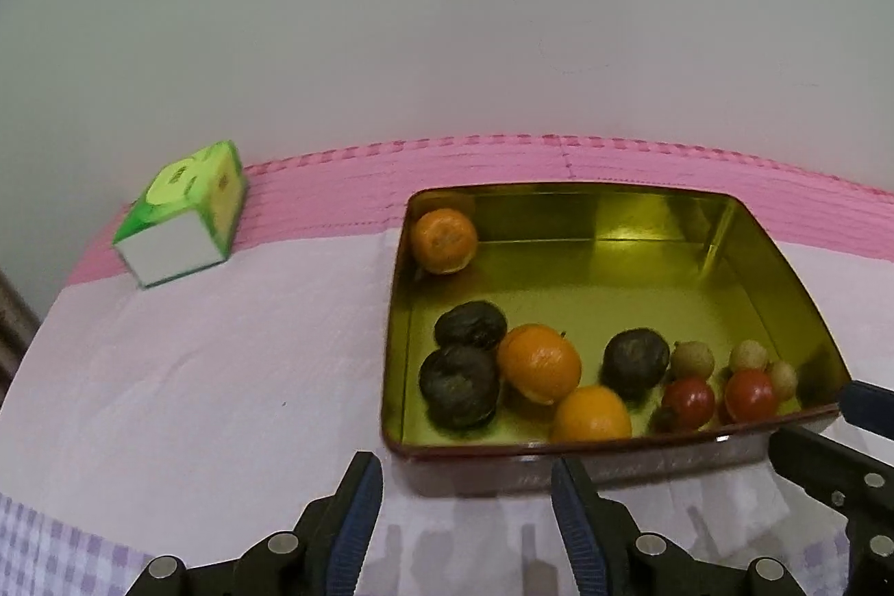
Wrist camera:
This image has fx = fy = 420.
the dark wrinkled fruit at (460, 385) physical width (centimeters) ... 3.7
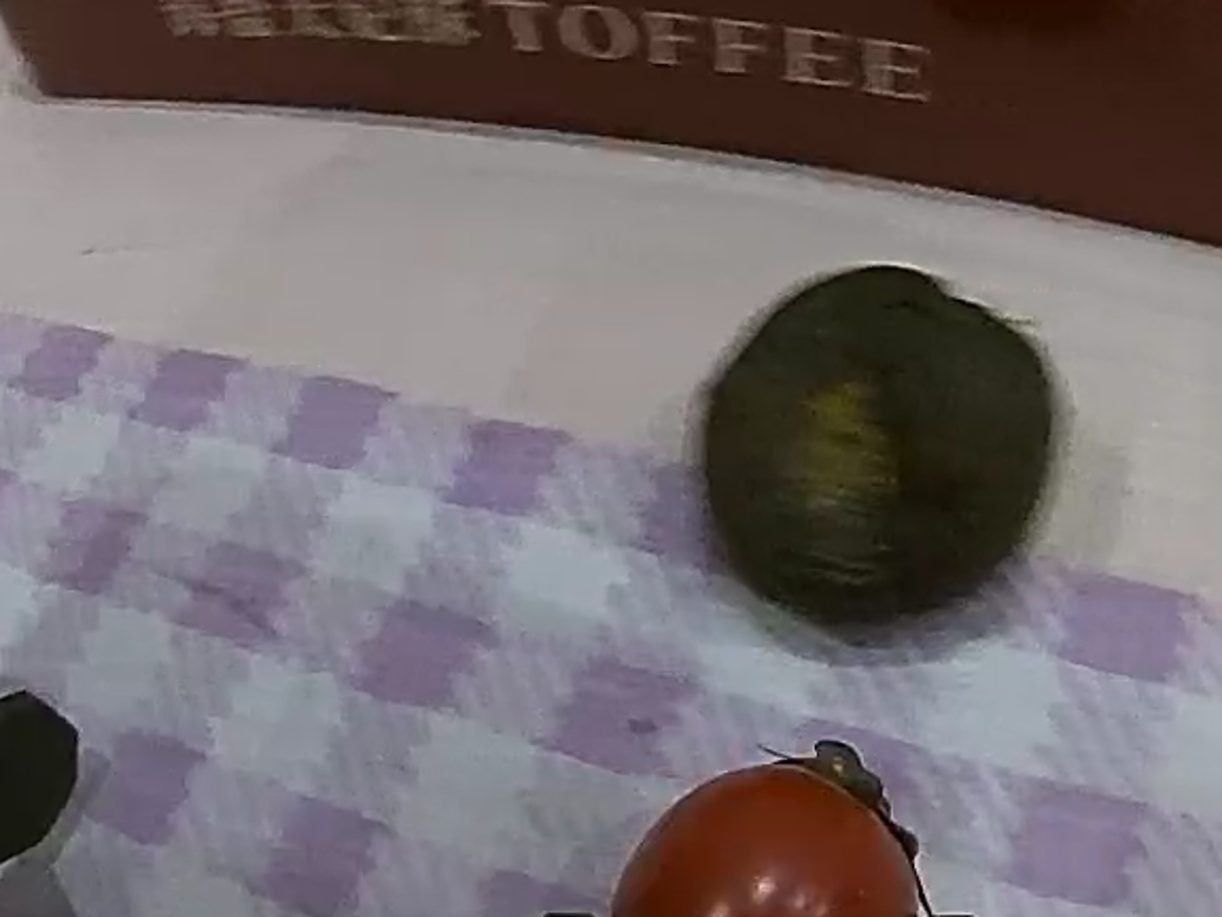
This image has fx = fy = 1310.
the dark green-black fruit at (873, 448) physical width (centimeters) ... 3.7
